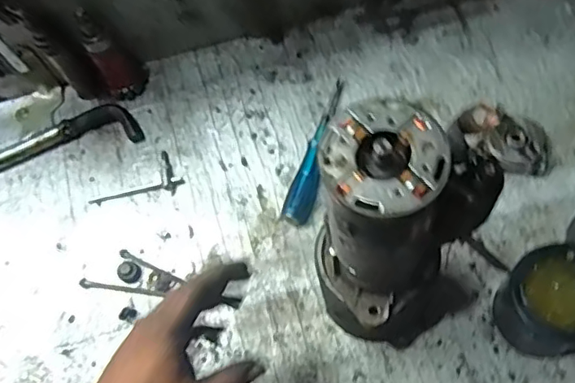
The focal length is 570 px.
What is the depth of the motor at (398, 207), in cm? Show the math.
Endpoints: (404, 100), (404, 345)
Actual size ≈ 17.5 cm
Size in the image = 345 − 100 = 245 px
Depth = focal length × actual size / size in the image = 570 × 17.5 / 245 = 40.7 cm
